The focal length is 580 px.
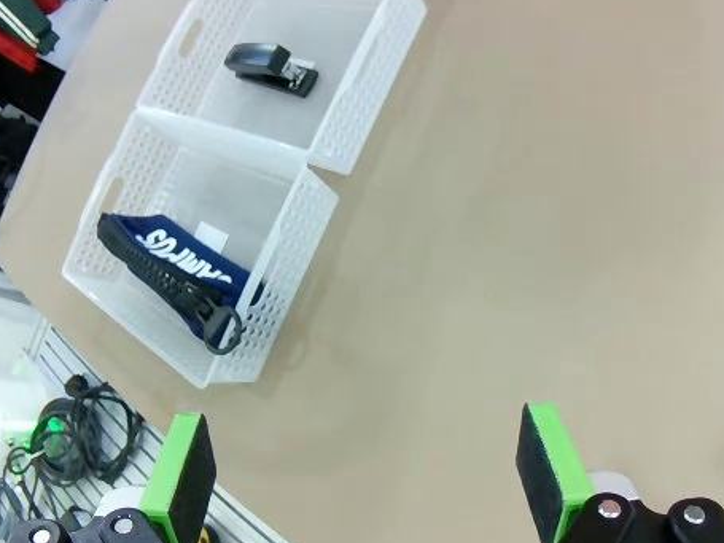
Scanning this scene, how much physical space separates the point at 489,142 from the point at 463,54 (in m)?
0.099

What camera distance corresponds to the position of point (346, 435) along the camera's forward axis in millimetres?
474

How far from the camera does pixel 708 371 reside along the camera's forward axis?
347 mm

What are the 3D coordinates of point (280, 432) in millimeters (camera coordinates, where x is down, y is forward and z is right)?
(145, 506, -73)

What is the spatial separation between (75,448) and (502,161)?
0.777 meters

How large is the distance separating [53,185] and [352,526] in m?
0.709

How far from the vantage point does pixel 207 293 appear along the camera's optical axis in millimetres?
488

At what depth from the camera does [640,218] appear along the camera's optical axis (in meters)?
0.398

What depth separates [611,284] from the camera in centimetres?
39.7

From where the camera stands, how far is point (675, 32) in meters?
0.411

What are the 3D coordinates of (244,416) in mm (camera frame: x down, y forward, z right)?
(138, 531, -112)

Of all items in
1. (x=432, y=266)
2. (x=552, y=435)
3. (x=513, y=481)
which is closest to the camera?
(x=552, y=435)

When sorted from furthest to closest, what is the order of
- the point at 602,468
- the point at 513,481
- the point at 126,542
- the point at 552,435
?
the point at 513,481, the point at 602,468, the point at 552,435, the point at 126,542

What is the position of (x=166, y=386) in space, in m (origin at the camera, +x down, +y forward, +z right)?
(0.124, 0.593, -0.211)

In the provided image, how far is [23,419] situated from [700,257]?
101.5 cm

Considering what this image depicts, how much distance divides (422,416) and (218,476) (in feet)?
0.726

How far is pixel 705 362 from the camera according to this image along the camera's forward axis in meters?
0.350

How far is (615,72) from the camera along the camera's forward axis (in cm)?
43.2

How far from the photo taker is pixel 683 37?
1.332 ft

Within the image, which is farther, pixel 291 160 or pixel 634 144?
pixel 291 160

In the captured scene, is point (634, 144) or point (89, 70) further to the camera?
point (89, 70)

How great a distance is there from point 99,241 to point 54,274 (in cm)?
17.7
